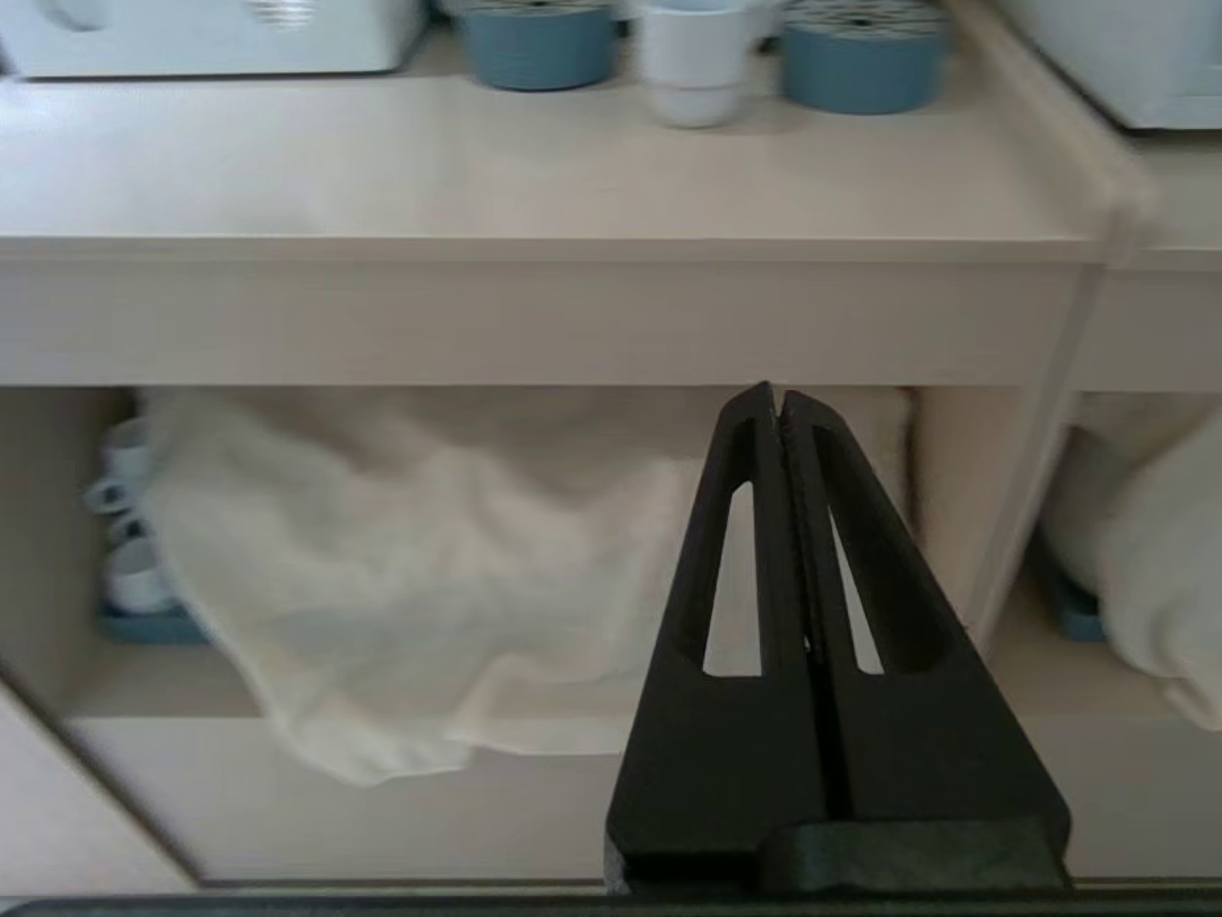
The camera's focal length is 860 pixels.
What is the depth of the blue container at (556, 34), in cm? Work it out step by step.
Real size ≈ 11.0 cm
Opposite edges: (461, 34), (615, 34)
Size in the image = 615 - 461 = 154 px
Depth = focal length · real size / size in the image = 860 · 11.0 / 154 = 61.4 cm
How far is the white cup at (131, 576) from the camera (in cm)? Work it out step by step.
Real size ≈ 6.9 cm
Opposite edges: (118, 547), (148, 613)
Size in the image = √((148 - 118)² + (613 - 547)²) = 72 px
Depth = focal length · real size / size in the image = 860 · 6.9 / 72 = 82.4 cm
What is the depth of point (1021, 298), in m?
0.487
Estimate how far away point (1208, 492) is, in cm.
71.8
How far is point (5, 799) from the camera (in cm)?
84.5
